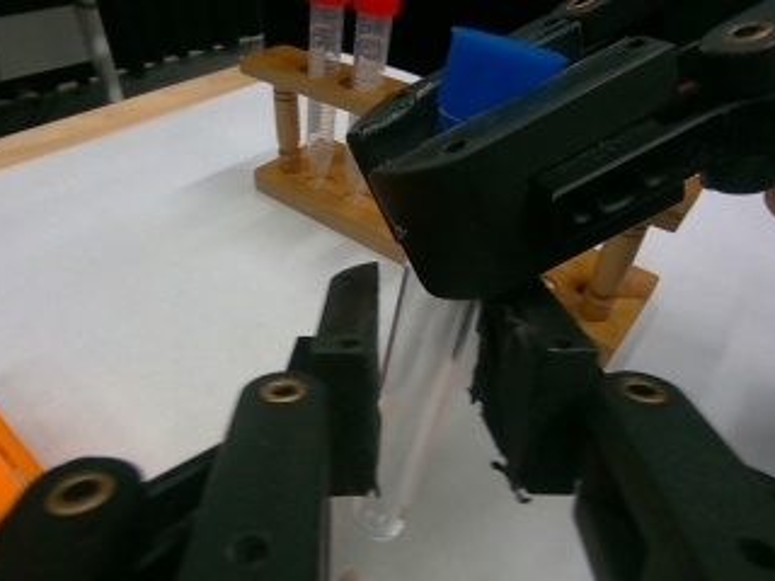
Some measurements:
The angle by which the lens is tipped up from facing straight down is 48°.
